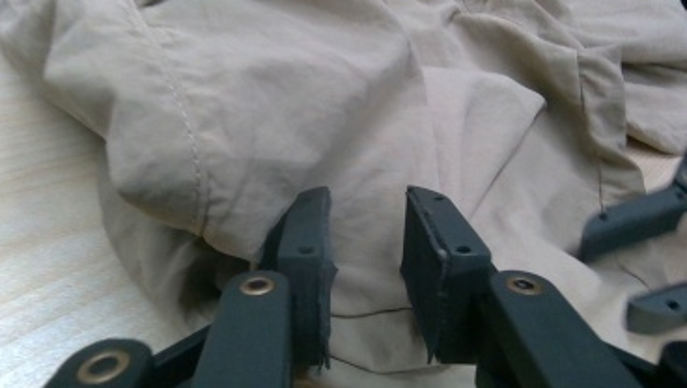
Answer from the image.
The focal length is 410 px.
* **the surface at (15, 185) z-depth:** 108 millimeters.
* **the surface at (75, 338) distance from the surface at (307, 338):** 61 millimeters.
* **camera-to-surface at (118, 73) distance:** 85 millimeters.
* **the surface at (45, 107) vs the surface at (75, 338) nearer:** The surface at (75, 338).
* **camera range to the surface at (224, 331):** 59 millimeters.
